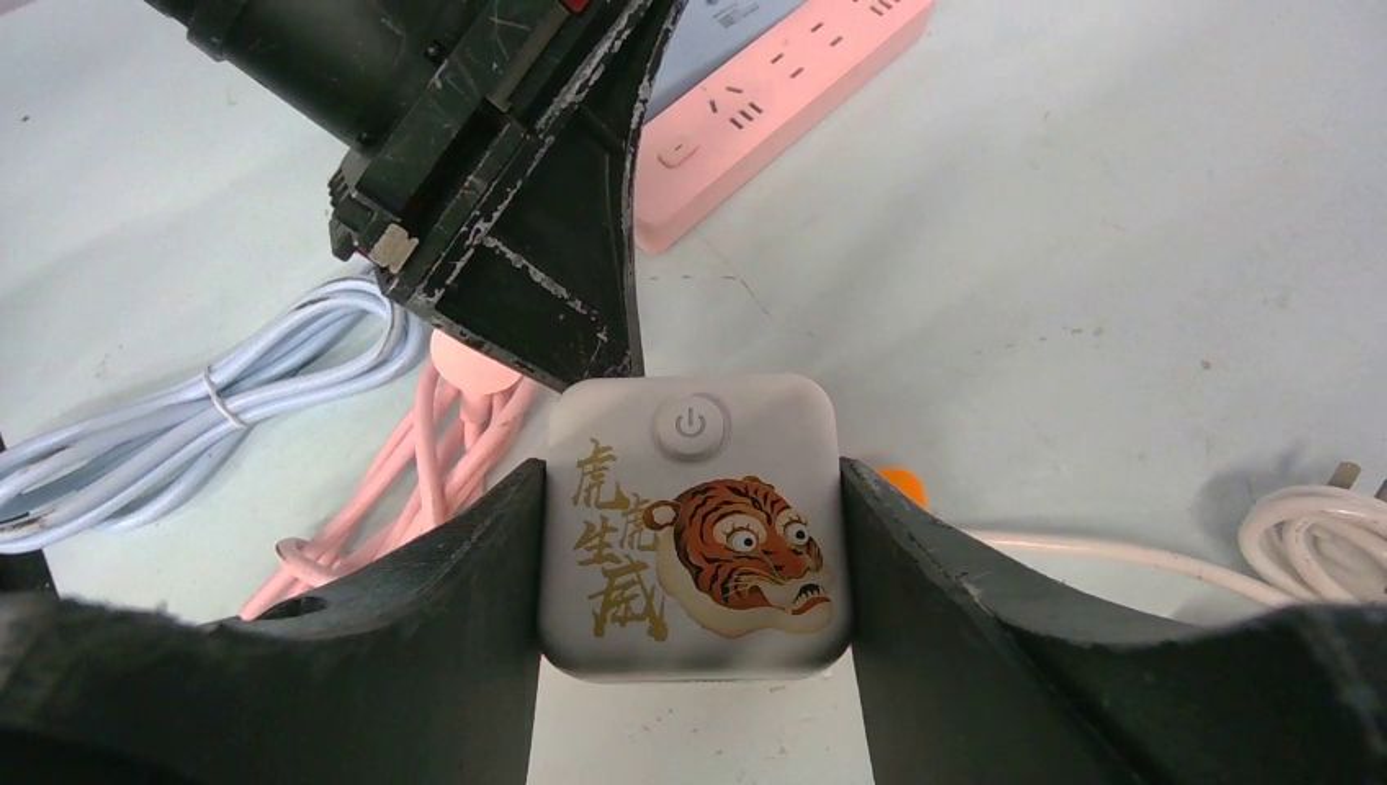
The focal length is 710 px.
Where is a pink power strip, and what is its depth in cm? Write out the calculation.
Location: (738, 118)
Edge pixels: (732, 59), (797, 137)
Apparent span = √((797 - 732)² + (137 - 59)²) = 102 px
True span ≈ 4.7 cm
Depth = focal length · true span / apparent span = 710 · 4.7 / 102 = 32.7 cm
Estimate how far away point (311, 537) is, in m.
0.287
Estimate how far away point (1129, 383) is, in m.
0.303
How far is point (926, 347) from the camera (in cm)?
31.1
